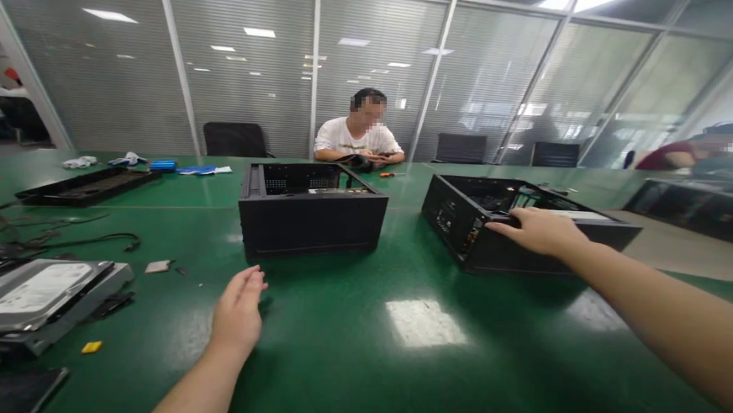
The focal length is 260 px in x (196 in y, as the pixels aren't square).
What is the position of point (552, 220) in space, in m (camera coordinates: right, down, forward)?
(0.287, 0.029, 0.444)

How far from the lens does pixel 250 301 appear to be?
293mm

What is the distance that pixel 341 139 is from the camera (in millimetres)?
1631

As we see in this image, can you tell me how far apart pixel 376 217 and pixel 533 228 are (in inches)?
10.36

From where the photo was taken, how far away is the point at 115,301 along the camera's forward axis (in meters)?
0.349

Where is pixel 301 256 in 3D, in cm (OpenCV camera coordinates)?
(-13.6, 13.5, 52.5)

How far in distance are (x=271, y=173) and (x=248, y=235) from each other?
1.231 ft

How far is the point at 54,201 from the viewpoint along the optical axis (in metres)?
0.643

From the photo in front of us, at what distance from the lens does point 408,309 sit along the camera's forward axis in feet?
1.413

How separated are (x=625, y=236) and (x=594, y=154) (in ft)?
20.640

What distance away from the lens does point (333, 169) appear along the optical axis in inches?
32.69

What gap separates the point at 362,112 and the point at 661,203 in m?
1.332

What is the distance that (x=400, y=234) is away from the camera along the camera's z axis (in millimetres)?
717

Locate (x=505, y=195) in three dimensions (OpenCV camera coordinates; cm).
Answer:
(41.1, -4.4, 84.7)

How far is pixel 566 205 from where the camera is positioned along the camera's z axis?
68.8cm

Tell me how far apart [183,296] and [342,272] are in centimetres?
27.5

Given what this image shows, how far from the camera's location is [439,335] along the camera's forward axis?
38.6 cm

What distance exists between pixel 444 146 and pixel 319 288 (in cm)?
233.0
